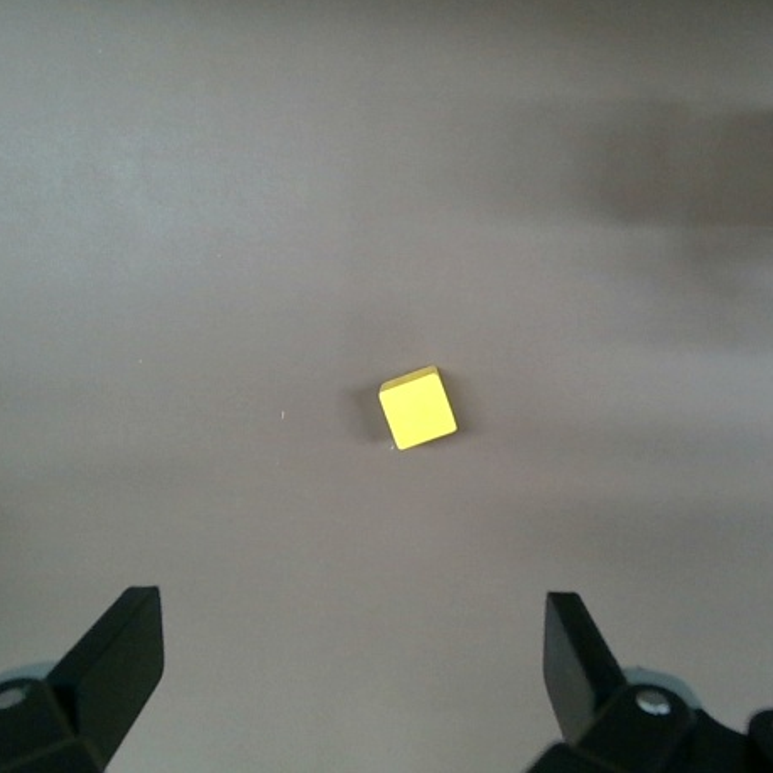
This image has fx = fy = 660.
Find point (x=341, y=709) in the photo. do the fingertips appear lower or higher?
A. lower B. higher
B. higher
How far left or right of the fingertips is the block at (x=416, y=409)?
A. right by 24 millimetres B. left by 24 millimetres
A. right by 24 millimetres
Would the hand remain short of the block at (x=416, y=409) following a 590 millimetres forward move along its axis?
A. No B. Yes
A. No
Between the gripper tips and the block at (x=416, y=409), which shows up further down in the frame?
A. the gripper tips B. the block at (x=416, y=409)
A. the gripper tips
